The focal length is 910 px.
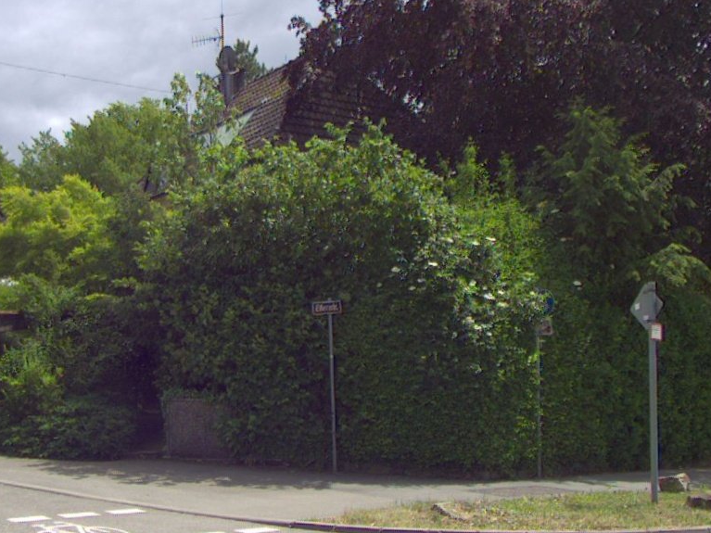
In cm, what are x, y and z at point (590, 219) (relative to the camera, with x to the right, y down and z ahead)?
(414, -77, 1829)

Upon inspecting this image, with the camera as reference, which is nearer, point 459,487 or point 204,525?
point 204,525

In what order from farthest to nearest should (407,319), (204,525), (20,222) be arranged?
(20,222), (407,319), (204,525)

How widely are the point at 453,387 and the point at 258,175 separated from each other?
474 cm

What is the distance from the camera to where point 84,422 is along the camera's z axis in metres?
15.9

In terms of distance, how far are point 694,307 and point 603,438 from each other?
368 cm

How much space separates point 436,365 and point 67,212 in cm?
909

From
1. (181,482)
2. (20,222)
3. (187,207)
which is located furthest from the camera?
(20,222)

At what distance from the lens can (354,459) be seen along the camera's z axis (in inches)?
619

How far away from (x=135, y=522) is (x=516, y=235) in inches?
391

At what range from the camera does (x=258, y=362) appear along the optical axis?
51.7 feet

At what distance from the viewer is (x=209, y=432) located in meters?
16.1

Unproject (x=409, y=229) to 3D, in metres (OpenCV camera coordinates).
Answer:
(0.84, -0.59, 16.29)

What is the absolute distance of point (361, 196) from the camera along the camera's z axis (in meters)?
16.5

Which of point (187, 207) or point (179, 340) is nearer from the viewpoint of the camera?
point (179, 340)

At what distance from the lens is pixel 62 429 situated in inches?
626

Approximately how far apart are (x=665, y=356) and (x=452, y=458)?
5401 millimetres

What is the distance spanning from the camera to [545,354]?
16677 millimetres

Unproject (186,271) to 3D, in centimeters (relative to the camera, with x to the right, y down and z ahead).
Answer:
(-306, 4, 1661)

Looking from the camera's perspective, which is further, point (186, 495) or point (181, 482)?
point (181, 482)

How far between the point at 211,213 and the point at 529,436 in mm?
6754

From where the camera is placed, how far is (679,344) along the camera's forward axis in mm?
18995

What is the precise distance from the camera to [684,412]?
19.0m
